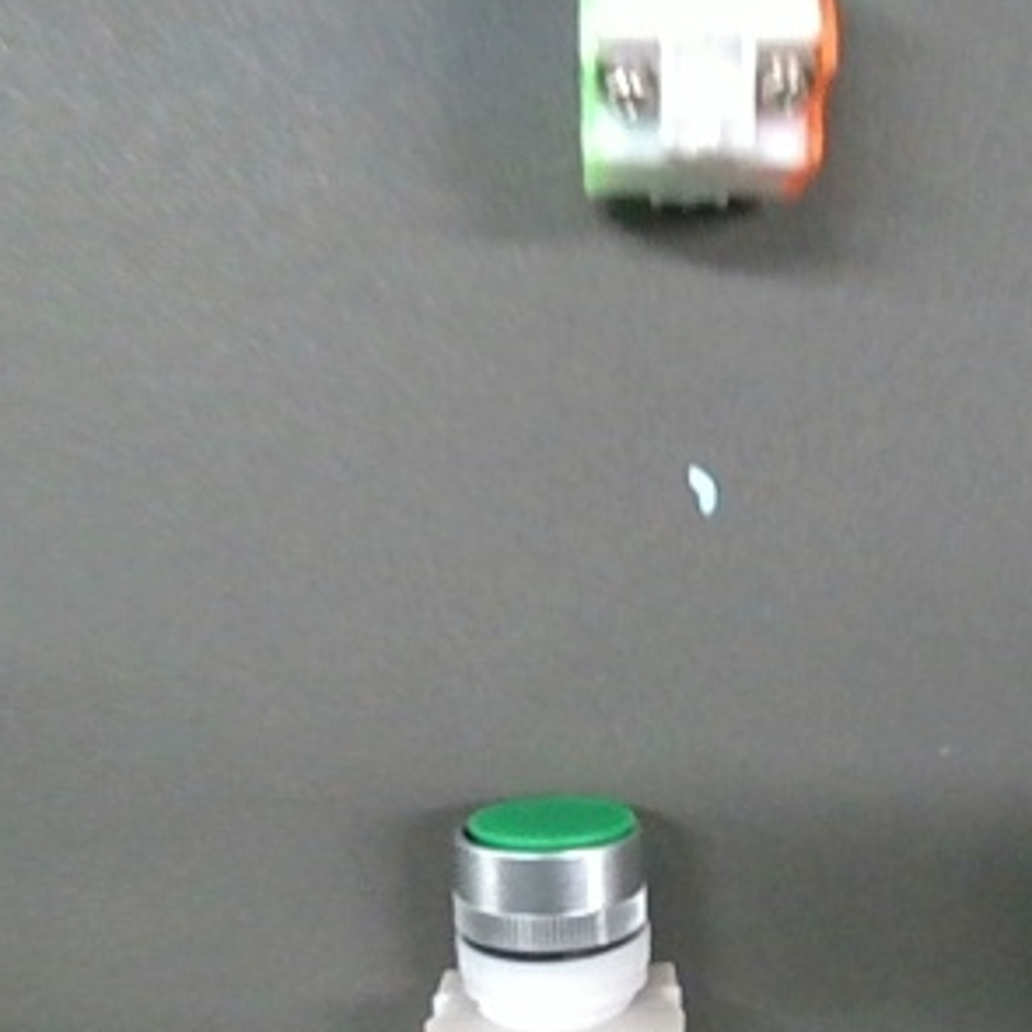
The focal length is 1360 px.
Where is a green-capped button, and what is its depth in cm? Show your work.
Location: (522, 823)
Edge pixels: (467, 825), (634, 825)
Size in pixels = 634 - 467 = 167 px
True size: about 2.4 cm
Distance = focal length * true size / size in pixels = 1360 * 2.4 / 167 = 19.5 cm
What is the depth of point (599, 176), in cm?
17.4
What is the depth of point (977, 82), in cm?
19.1
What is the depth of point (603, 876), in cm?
18.8
